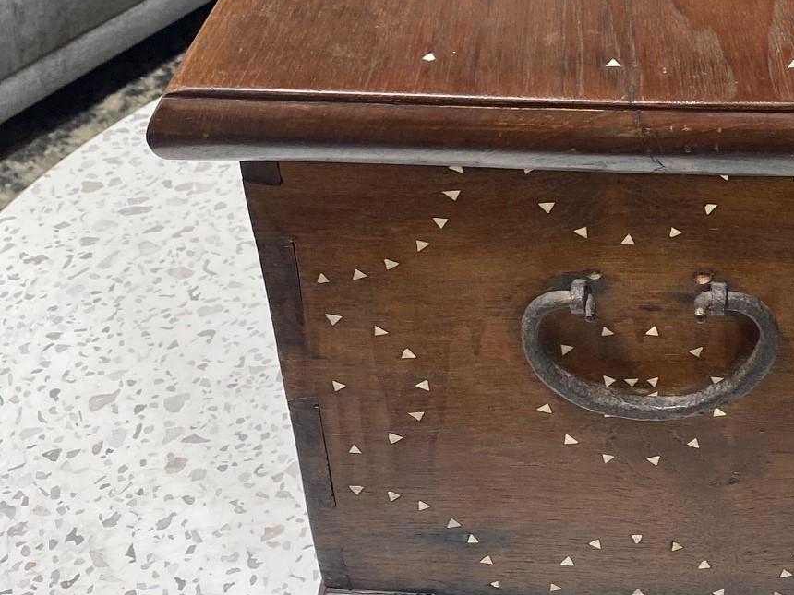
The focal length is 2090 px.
Q1. If I'm looking through this camera, how far away is the metal drop handle near (x=650, y=401)? Answer in inches.
A1. 37.3

Q2. Please, the length of the metal drop handle near (x=650, y=401)? Answer in inches.
A2. 4.4

